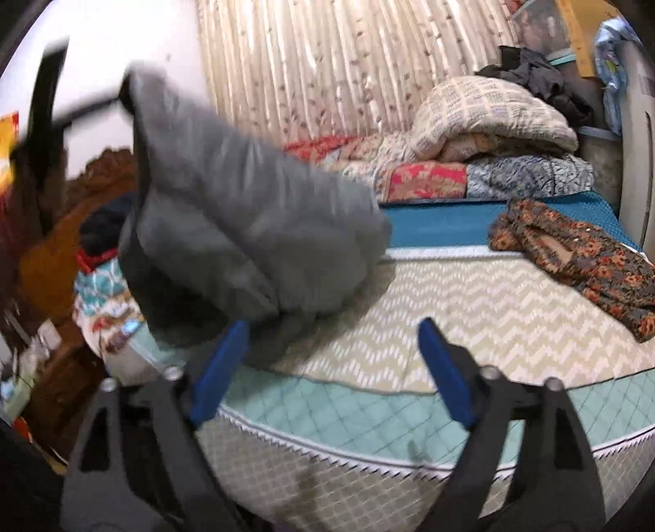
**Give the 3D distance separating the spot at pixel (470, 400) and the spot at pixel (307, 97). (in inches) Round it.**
56in.

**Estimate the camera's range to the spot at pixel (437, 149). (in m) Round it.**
0.62m.

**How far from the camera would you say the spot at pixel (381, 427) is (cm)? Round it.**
17cm.

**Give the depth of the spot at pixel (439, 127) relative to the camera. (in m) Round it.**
0.58m.

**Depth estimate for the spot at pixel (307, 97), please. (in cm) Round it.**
115cm.

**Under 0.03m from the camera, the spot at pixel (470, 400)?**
No.

